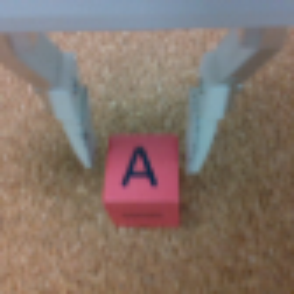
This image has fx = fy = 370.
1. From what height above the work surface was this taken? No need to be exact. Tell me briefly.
The camera is at 7 inches.
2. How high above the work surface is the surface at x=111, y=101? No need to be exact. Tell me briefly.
Its height is 0 inches.
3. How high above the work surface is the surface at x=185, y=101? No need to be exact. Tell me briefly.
It's 0 inches up.
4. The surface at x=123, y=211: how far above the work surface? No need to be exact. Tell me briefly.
Its height is 1 inch.
